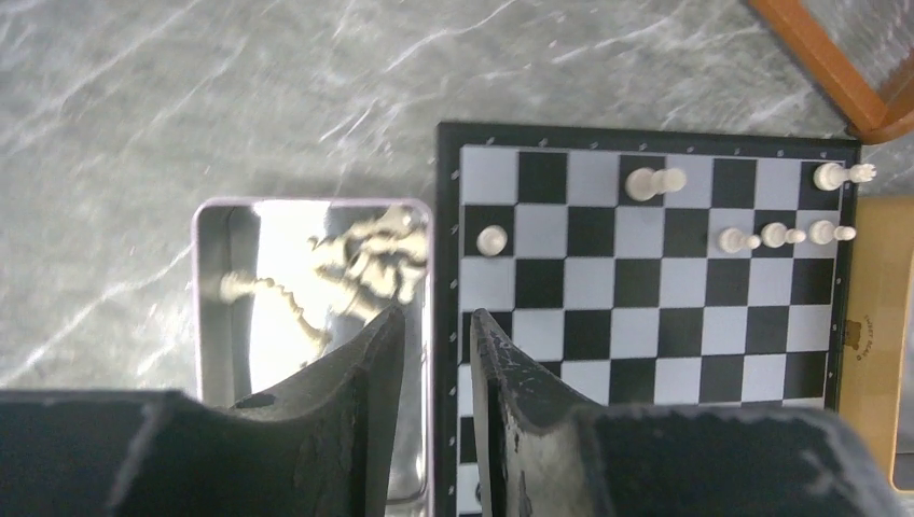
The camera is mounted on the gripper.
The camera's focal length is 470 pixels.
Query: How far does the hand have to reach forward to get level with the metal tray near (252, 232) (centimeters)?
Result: Around 10.0 cm.
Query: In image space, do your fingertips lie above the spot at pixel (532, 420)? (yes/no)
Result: Yes.
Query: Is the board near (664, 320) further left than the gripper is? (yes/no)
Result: No.
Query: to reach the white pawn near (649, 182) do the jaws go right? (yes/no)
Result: Yes.
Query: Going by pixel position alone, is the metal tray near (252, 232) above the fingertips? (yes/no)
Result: Yes.
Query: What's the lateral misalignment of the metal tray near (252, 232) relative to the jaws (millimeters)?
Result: Left 112 mm.
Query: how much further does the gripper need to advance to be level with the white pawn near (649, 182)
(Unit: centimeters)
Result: Around 12.6 cm.
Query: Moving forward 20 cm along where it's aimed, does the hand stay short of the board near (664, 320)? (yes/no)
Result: No.
